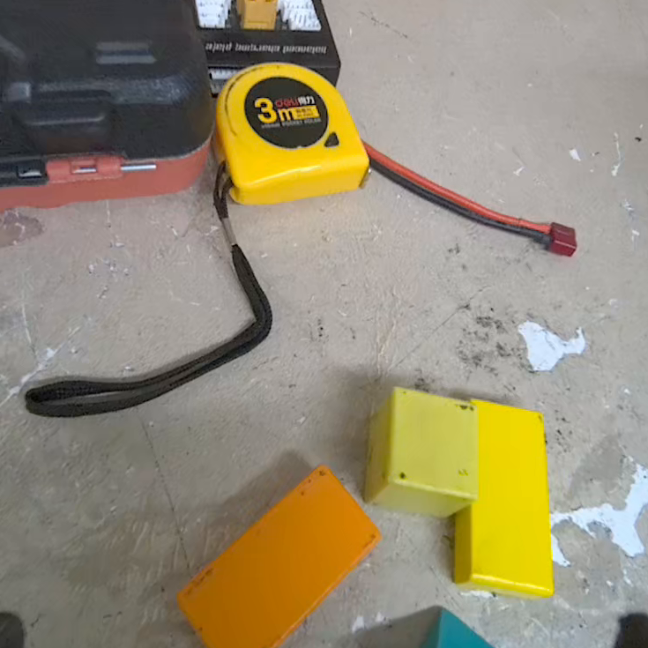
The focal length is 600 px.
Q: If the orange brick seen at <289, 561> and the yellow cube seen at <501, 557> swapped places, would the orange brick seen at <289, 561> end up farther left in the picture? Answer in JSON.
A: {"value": "no"}
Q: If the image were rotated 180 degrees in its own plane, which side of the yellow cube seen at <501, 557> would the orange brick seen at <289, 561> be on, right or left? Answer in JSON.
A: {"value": "right"}
